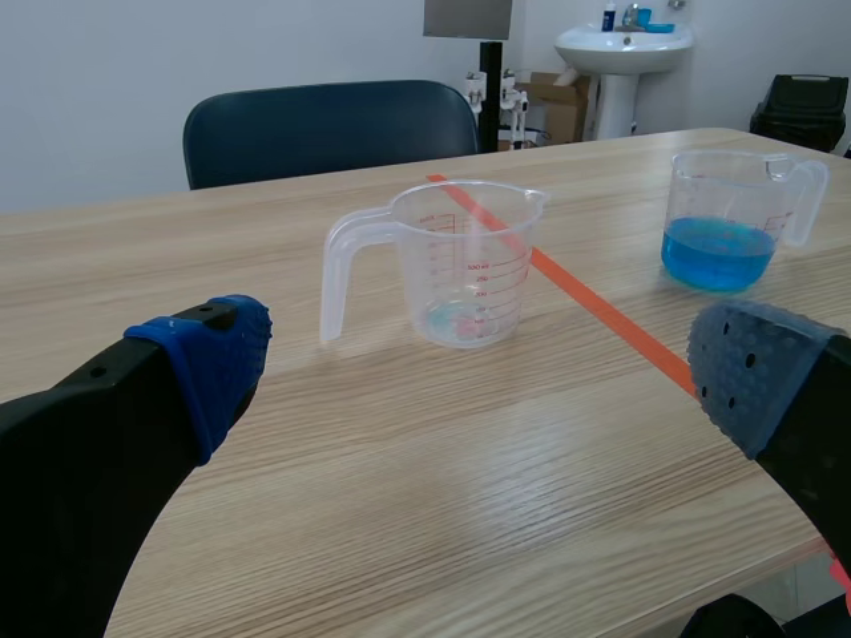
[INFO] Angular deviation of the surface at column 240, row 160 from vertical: 22°
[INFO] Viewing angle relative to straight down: 58°
